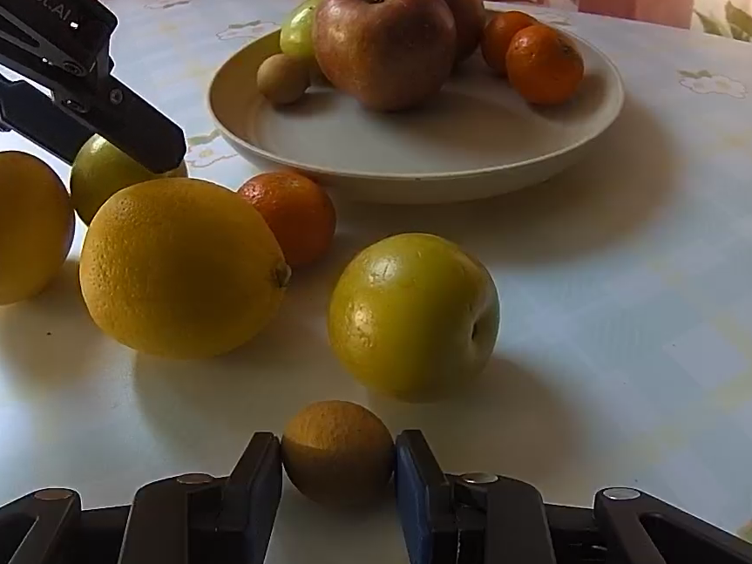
### Towing the green apple near column 413, row 305 and the dark red apple near column 384, row 37 away from the lens together, is the dark red apple near column 384, row 37 the trailing one? Answer in JSON.
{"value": "no"}

### If the two were slid sideways, each keeping its distance from the camera, until they overlapped in the picture, which of the green apple near column 413, row 305 or the dark red apple near column 384, row 37 would be on top? Answer in JSON.
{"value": "the green apple"}

